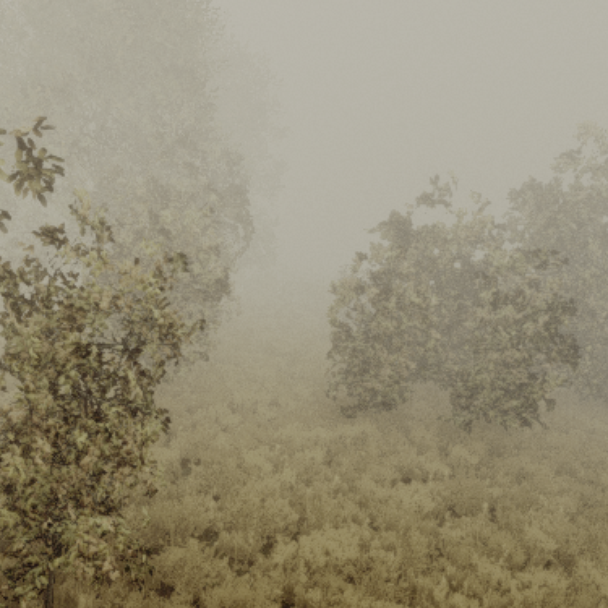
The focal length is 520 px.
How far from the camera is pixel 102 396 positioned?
15.1 ft

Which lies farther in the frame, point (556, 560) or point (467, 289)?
point (467, 289)

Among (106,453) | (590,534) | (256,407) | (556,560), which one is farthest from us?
(256,407)

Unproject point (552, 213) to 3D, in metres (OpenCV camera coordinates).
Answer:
(6.39, -2.23, 15.36)

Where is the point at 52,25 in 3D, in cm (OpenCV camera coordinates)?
(-753, -813, 1581)

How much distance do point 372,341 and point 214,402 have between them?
12.8 ft

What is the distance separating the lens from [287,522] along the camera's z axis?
6.99 metres

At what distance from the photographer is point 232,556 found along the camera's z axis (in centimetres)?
636

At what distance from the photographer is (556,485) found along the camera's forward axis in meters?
10.1

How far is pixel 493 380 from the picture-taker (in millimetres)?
11134

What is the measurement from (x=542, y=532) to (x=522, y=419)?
403 centimetres

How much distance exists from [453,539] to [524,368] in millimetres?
5643

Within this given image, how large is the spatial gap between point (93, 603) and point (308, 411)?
7.74m

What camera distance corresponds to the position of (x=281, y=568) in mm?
5732

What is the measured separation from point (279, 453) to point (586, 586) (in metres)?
4.82

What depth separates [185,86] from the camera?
16733 millimetres

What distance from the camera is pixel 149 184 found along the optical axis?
572 inches

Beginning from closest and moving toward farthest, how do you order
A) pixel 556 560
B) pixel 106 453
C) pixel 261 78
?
pixel 106 453 → pixel 556 560 → pixel 261 78

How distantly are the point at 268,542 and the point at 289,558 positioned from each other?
3.88ft

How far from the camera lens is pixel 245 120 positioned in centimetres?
3154

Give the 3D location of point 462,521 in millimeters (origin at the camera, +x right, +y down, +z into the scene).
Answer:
(2321, 3260, 7719)

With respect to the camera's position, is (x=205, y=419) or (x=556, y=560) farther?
(x=205, y=419)

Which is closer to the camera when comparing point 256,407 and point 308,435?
point 308,435
